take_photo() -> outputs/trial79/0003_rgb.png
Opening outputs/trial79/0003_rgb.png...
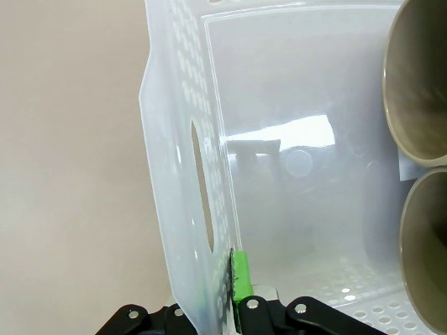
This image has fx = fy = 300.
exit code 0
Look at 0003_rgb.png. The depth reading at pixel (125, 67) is 21.6 cm.
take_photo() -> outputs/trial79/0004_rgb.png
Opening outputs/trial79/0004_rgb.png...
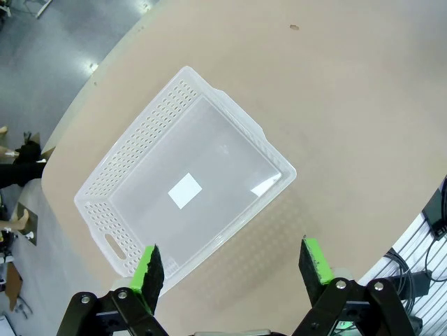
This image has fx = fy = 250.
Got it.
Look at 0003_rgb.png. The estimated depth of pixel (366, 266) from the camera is 19.5 cm.
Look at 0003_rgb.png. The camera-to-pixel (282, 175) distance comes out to 20.0 cm.
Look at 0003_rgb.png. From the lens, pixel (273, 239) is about 20.4 cm away.
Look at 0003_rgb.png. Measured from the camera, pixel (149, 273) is 22.4 cm away.
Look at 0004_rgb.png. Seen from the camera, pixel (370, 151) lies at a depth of 32.8 cm.
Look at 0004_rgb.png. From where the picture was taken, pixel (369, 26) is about 32.9 cm away.
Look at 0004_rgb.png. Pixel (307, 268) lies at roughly 11.5 cm from the camera.
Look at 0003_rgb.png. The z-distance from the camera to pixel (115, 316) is 9.1 cm.
